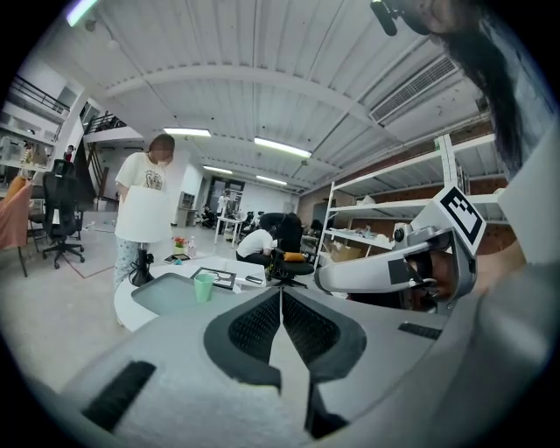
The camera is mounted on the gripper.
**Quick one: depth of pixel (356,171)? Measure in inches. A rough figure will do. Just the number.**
110

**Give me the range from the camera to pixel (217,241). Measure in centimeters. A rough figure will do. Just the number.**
380

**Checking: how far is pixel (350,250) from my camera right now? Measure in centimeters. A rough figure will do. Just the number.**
173

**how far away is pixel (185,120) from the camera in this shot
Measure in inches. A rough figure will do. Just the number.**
90

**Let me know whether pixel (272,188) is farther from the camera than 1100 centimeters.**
No.

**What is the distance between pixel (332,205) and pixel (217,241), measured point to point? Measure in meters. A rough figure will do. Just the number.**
3.35

